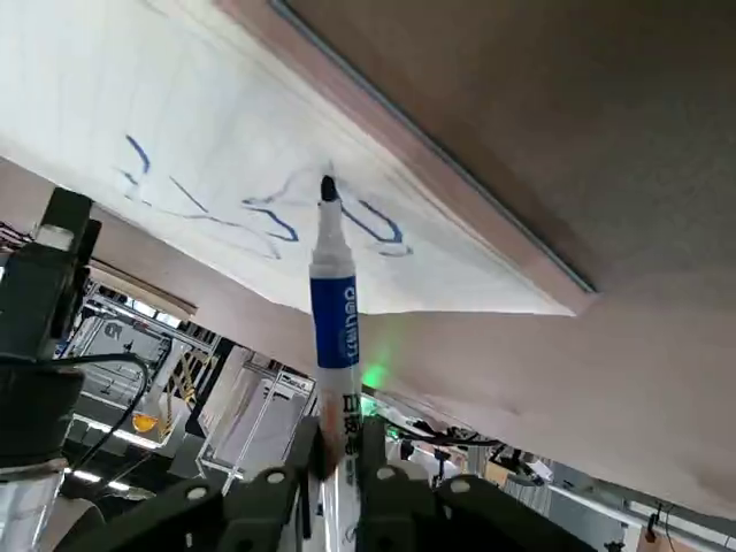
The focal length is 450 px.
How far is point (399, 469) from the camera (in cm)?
10.9
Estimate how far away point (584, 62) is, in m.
0.076
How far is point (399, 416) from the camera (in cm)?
89.8
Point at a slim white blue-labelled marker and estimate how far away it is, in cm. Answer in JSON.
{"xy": [334, 267], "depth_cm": 12.1}
